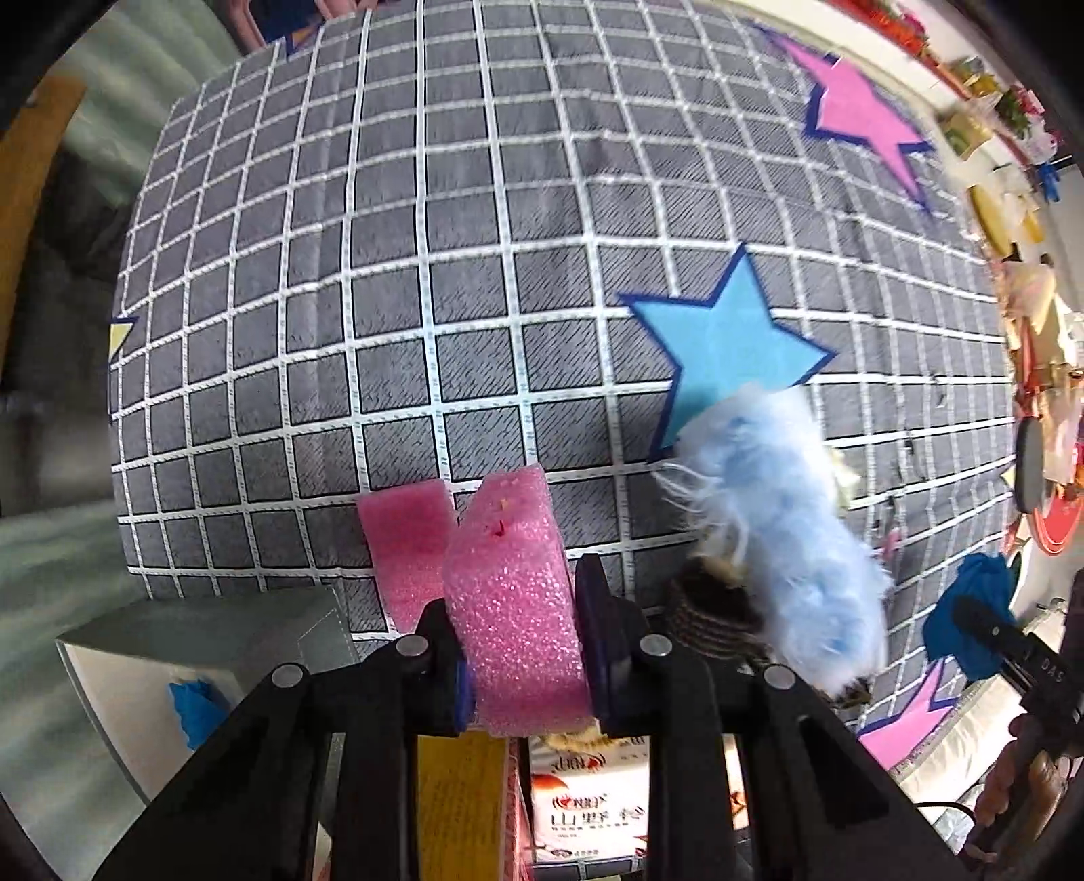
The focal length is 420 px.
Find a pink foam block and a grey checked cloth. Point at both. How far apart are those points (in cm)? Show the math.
Pink foam block: pixel (506, 570), depth ≈ 7.5 cm
Grey checked cloth: pixel (389, 234), depth ≈ 18.9 cm
Gap in the image plane ≈ 15.8 cm
Depth gap = 18.9 - 7.5 = 11.4 cm
Distance = sqrt(gap in the image plane^2 + depth gap^2) = sqrt(15.8^2 + 11.4^2) = 19.5 cm
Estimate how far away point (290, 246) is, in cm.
18.7
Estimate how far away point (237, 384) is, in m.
0.194
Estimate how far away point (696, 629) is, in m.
0.162
